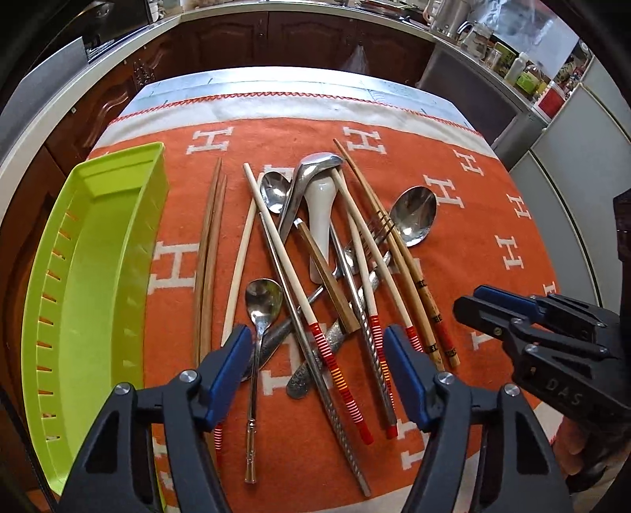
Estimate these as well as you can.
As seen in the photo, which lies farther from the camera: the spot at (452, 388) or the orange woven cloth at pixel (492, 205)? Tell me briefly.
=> The orange woven cloth at pixel (492, 205), by depth.
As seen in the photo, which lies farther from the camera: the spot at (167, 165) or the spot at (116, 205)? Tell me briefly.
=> The spot at (167, 165), by depth.
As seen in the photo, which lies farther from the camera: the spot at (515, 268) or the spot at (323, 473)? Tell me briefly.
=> The spot at (515, 268), by depth.
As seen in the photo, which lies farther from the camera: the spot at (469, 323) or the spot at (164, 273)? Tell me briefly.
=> The spot at (164, 273), by depth.
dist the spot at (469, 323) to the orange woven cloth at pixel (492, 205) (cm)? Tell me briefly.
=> approx 21.7 cm
